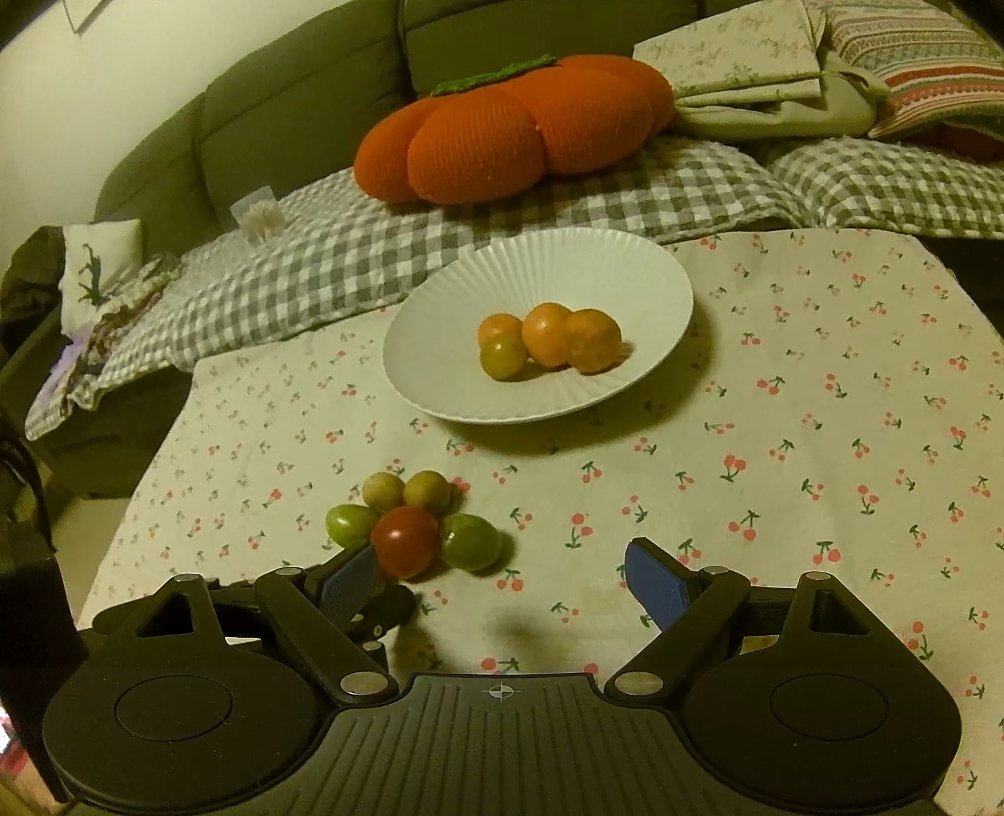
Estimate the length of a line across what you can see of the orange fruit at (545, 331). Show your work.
True size ≈ 4.1 cm
Edges: (543, 366), (547, 302)
Apparent size = sqrt((547 - 543)^2 + (366 - 302)^2) = 64 px
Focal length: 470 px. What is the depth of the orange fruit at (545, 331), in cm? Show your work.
Depth = focal length * true size / apparent size = 470 * 4.1 / 64 = 30.1 cm
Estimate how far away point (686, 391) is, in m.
0.268
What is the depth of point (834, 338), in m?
0.255
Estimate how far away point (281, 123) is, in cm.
77.4
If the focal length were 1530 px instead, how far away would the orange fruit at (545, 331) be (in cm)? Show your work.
Depth = focal length * true size / apparent size = 1530 * 4.1 / 64 = 98.0 cm
